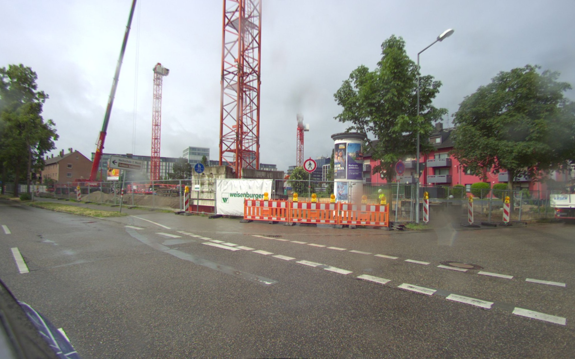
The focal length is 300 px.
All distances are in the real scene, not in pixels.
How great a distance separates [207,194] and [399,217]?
11.6 metres

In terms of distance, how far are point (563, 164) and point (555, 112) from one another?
5.53 metres

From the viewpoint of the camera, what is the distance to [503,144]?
1908 cm

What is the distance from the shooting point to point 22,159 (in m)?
34.3

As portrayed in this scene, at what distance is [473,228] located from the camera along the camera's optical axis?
14844 mm

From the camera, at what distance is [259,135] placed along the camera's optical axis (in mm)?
21520

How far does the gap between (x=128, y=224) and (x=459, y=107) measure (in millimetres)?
25662

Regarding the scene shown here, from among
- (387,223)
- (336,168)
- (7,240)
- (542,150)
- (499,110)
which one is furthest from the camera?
(499,110)

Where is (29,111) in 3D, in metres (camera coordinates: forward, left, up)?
(32.48, 27.59, 7.06)

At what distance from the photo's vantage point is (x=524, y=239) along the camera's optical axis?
10.6m

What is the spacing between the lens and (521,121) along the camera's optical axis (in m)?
18.8

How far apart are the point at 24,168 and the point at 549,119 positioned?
56.4 meters

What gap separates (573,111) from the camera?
18.9 metres

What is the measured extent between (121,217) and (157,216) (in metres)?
1.82

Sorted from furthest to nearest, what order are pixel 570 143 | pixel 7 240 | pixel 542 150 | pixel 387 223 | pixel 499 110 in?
pixel 499 110
pixel 570 143
pixel 542 150
pixel 387 223
pixel 7 240

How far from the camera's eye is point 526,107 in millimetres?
19615

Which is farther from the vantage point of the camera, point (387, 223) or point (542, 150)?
point (542, 150)

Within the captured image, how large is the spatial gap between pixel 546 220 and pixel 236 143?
68.9 ft

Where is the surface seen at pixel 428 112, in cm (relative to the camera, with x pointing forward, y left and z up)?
(1539, -750, 332)

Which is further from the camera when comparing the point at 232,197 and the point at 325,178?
the point at 325,178

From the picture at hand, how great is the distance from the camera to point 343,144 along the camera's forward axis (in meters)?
13.8

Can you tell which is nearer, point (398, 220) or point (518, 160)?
point (398, 220)

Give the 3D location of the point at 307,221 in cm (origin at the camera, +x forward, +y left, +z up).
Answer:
(1320, -107, -186)
